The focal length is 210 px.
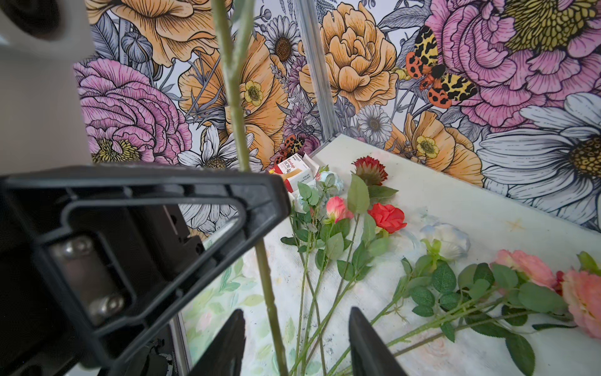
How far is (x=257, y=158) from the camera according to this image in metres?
0.681

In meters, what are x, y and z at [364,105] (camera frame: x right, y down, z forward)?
(0.207, -0.252, 0.625)

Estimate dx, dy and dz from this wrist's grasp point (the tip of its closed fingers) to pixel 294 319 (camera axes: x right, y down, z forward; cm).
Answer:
(-0.1, 17.7, 32.3)

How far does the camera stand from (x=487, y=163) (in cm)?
45.0

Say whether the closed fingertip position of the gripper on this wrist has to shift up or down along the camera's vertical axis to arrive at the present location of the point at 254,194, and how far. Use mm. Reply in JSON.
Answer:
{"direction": "up", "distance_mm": 51}

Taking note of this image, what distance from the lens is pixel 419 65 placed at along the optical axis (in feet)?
1.444

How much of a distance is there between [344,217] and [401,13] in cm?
40.3

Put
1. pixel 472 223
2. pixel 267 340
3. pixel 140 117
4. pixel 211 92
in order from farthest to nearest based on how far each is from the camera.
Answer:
1. pixel 211 92
2. pixel 140 117
3. pixel 472 223
4. pixel 267 340

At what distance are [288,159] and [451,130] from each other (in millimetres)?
427

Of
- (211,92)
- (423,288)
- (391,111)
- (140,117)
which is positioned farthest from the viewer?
(391,111)

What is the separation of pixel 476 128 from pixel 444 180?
137 millimetres

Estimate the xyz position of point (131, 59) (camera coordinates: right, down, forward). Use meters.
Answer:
(-0.325, -0.255, 0.418)

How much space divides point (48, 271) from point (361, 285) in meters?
0.436

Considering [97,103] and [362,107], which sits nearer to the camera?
[97,103]

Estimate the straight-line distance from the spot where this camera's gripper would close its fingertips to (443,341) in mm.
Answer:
371

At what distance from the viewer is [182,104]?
0.501 metres

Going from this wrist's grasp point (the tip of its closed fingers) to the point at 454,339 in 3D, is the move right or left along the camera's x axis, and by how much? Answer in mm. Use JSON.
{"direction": "right", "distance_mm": 246}

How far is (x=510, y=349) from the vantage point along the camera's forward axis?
292 millimetres

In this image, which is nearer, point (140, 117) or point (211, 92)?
point (140, 117)

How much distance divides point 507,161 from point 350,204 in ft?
1.039

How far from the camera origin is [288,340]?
1.306 ft

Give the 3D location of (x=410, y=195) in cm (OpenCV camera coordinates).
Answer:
(28.7, -0.1, 52.3)

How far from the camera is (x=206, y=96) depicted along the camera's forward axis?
525 millimetres

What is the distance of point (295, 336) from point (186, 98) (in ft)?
1.776

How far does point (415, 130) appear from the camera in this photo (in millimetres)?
538

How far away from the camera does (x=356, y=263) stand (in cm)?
44.2

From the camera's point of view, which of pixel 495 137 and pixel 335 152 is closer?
pixel 495 137
